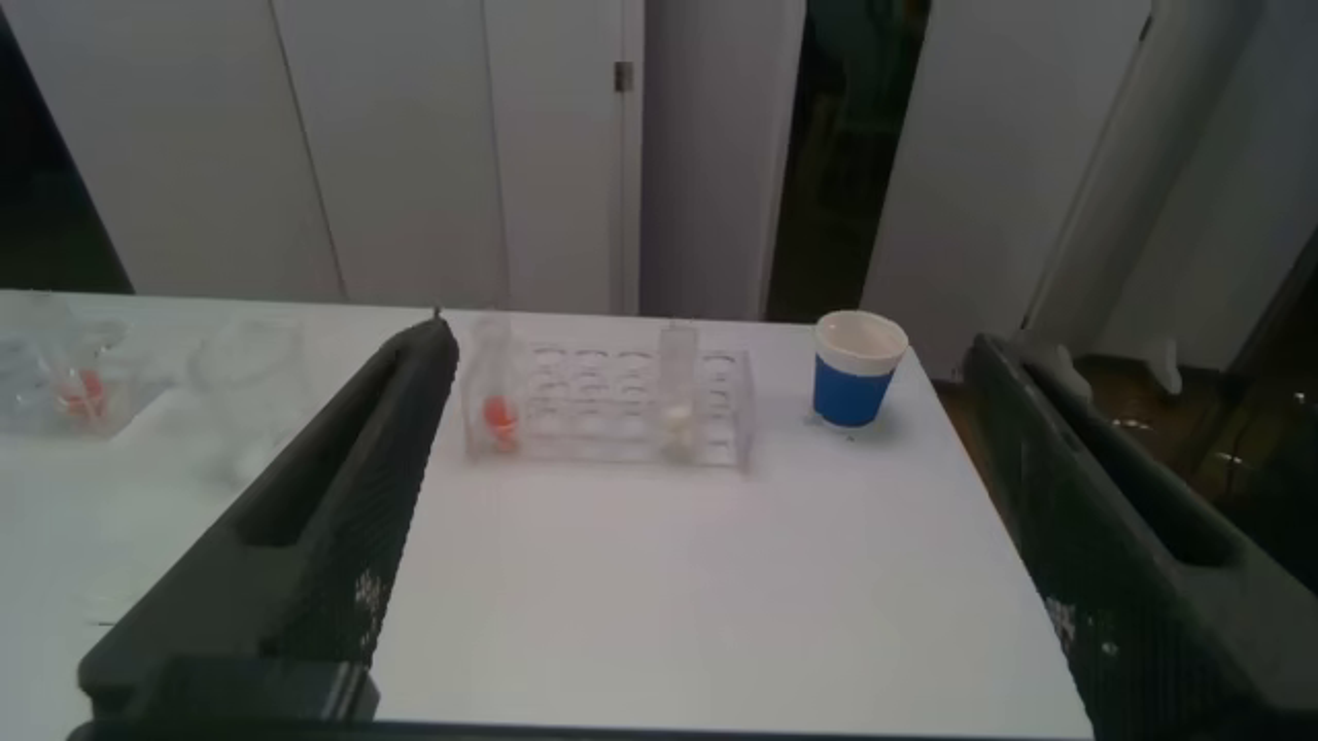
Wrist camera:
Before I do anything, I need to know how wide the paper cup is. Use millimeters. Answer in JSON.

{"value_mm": 64}

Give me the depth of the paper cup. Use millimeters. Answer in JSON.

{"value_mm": 583}

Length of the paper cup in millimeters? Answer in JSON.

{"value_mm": 101}

